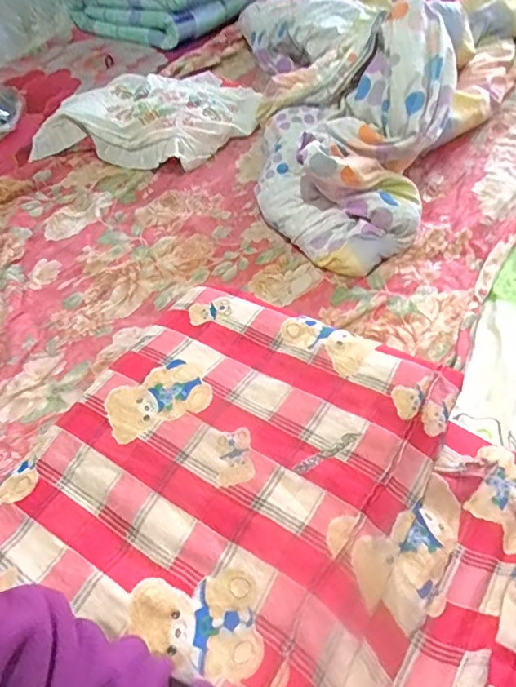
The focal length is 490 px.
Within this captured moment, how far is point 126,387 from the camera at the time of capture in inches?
22.43

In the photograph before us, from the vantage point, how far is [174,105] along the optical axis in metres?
1.114

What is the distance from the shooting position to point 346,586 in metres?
0.441

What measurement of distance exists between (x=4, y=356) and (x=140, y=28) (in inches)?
50.84

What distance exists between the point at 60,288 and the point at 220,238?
305mm

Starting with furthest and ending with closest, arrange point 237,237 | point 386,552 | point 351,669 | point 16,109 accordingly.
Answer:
point 16,109
point 237,237
point 386,552
point 351,669

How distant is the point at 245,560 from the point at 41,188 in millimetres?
944

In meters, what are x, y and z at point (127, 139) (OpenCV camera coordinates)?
(-0.289, -0.454, 1.090)

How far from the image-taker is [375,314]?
751 mm

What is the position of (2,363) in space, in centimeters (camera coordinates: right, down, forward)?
(-40.0, 3.1, 76.9)

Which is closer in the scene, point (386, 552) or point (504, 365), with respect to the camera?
point (386, 552)

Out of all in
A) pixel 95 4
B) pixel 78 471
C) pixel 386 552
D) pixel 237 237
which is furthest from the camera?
pixel 95 4

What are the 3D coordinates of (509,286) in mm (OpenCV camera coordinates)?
(394, -89, 771)

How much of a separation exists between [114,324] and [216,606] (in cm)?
50.3

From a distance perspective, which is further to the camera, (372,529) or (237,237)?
(237,237)

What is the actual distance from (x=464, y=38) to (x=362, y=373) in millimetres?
878

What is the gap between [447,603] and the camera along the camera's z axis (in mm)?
462

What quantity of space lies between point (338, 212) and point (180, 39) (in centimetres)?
112.2

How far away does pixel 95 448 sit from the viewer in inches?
20.85

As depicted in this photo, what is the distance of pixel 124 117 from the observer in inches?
43.35

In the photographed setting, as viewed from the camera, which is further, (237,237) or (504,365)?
(237,237)

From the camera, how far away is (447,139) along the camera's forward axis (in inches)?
40.96

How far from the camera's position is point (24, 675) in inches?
11.19
